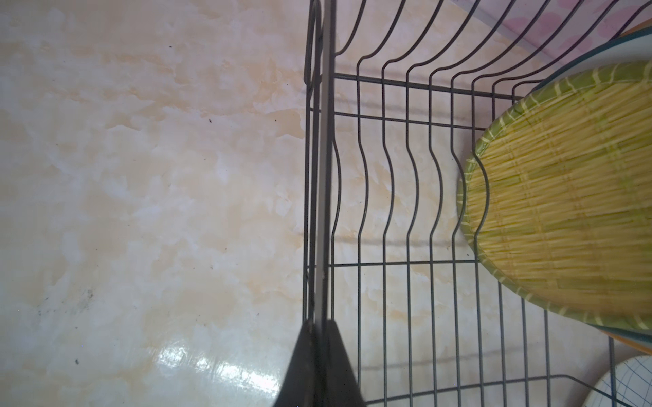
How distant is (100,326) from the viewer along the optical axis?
19.3 centimetres

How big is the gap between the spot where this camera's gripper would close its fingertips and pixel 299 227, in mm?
138

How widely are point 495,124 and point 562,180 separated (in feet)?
0.233

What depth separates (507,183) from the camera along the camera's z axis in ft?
0.724

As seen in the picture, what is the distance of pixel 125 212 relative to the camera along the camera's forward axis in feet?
0.661

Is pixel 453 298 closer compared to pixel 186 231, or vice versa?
pixel 186 231

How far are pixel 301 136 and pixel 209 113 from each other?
0.294ft

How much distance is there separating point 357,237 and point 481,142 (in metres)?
0.158

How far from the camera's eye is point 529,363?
265mm

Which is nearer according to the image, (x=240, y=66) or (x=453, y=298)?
(x=240, y=66)

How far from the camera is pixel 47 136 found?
0.639ft

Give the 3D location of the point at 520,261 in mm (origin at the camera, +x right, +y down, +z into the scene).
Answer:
(189, 50, 211)

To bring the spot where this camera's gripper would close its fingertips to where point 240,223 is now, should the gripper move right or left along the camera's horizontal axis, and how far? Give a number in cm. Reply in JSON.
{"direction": "left", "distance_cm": 7.2}

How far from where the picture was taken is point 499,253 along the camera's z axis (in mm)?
225

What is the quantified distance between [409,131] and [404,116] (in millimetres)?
16

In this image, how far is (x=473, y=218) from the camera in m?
0.247

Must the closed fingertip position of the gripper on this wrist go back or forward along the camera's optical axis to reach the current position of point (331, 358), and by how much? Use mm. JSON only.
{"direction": "back", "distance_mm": 23}

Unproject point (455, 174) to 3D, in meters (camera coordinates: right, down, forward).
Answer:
(0.159, -0.031, 0.261)

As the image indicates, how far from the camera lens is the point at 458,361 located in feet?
0.815

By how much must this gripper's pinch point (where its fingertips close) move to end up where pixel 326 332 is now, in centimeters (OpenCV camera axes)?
(0.4, -0.8, -1.4)

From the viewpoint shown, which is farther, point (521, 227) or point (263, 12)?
point (263, 12)

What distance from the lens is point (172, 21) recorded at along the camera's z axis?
0.718ft

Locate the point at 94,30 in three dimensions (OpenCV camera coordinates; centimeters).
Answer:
(-20.2, -14.7, 20.6)

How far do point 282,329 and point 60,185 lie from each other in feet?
0.747

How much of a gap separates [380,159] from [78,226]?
0.934 ft
